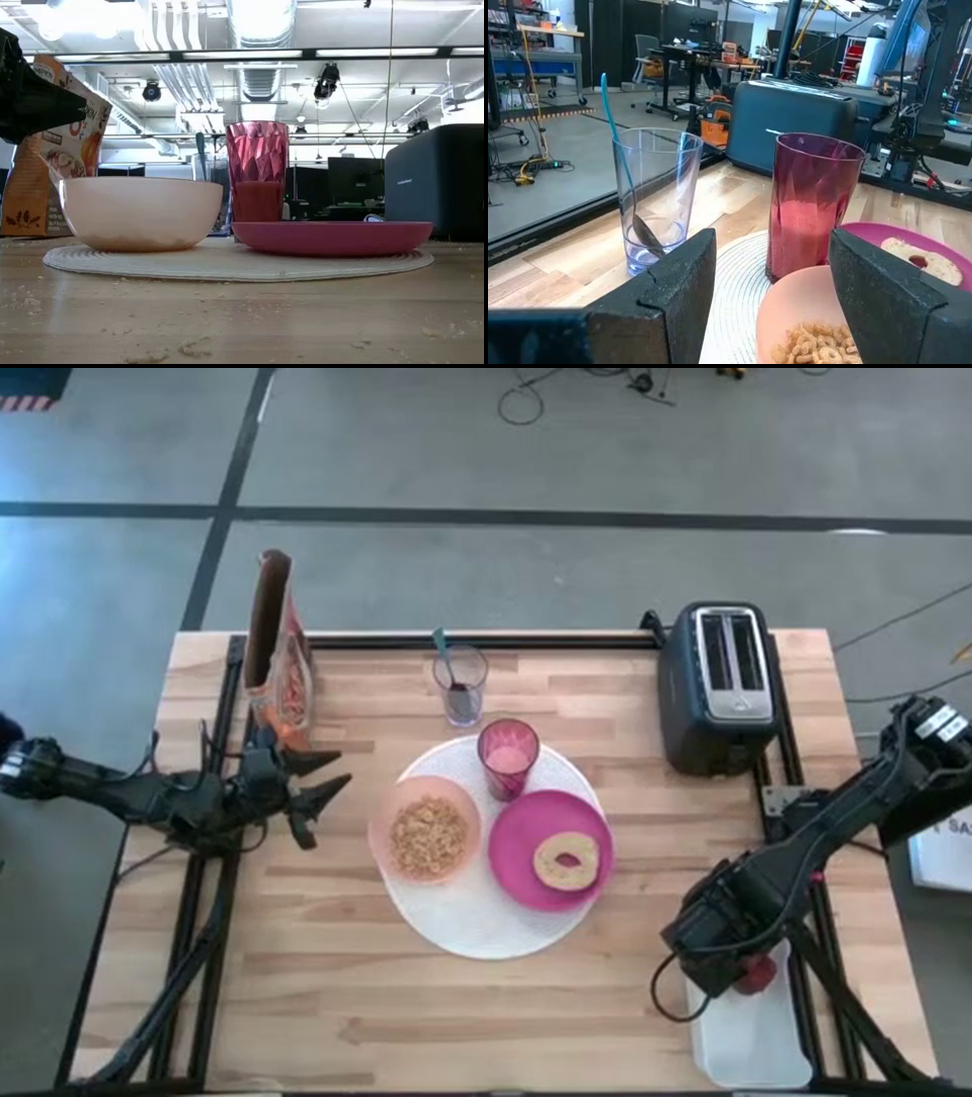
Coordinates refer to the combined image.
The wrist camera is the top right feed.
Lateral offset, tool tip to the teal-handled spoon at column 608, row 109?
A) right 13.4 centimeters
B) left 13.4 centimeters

B

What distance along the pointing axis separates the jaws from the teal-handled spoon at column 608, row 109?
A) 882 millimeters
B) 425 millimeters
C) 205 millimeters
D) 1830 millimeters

C

